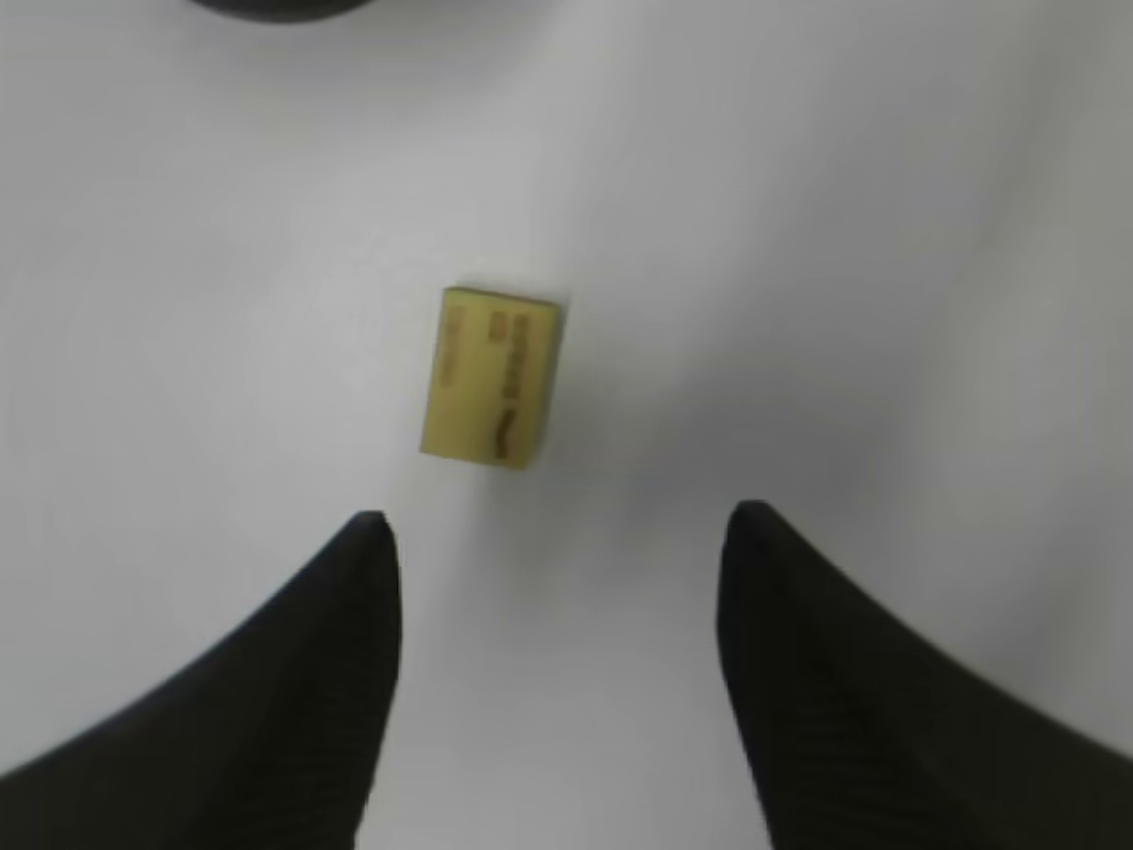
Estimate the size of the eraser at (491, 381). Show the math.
Actual size ≈ 3.0 cm
Edge pixels: (479, 463), (504, 295)
Size in pixels = √((504 - 479)² + (463 - 295)²) = 170 px
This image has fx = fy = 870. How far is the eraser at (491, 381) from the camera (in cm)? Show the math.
Distance = focal length · actual size / size in pixels = 870 · 3.0 / 170 = 15.4 cm
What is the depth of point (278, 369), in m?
0.165
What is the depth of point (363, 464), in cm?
16.8
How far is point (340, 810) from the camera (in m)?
0.095
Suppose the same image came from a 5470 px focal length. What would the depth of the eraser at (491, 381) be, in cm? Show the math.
Distance = focal length · actual size / size in pixels = 5470 · 3.0 / 170 = 96.5 cm
